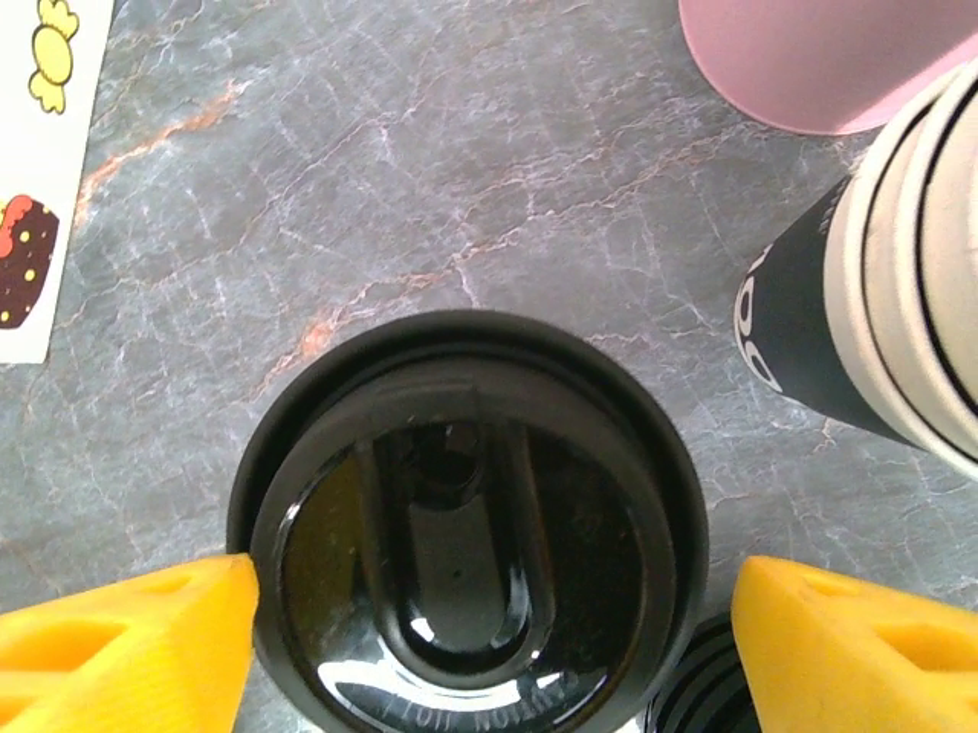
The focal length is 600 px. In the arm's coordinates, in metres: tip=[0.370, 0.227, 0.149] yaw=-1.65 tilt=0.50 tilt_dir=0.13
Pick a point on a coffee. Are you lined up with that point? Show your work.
Coffee: at (466, 527)
Spot straight below the gripper: (500, 578)
Error right in the picture ~ -0.006 m
Error up in the picture ~ 0.009 m
Picture right, in the arm's axes = (cos(yaw), sin(yaw)) = (cos(-1.65), sin(-1.65)) = (-0.079, -0.997)
Picture up, in the arm's axes = (-sin(yaw), cos(yaw)) = (0.997, -0.079)
Move = error right * picture right + error up * picture up = -0.006 * (-0.079, -0.997) + 0.009 * (0.997, -0.079) = (0.009, 0.005) m
Goal = tip + move = (0.370, 0.227) + (0.009, 0.005) = (0.379, 0.232) m
Distance to move = sqrt(0.009**2 + 0.005**2) = 0.010 m
Lined up (within 0.02 m)? 0.010 < 0.02, so yes
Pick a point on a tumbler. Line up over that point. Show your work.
Tumbler: at (833, 54)
Spot straight below the gripper: (500, 578)
Error right in the picture ~ 0.089 m
Error up in the picture ~ 0.127 m
Picture right, in the arm's axes = (cos(yaw), sin(yaw)) = (cos(-1.65), sin(-1.65)) = (-0.079, -0.997)
Picture up, in the arm's axes = (-sin(yaw), cos(yaw)) = (0.997, -0.079)
Move = error right * picture right + error up * picture up = 0.089 * (-0.079, -0.997) + 0.127 * (0.997, -0.079) = (0.120, -0.099) m
Goal = tip + move = (0.370, 0.227) + (0.120, -0.099) = (0.490, 0.128) m
Distance to move = sqrt(0.120**2 + (-0.099)**2) = 0.156 m
Lined up before the move (within 0.02 m)? 0.156 >= 0.02, so no
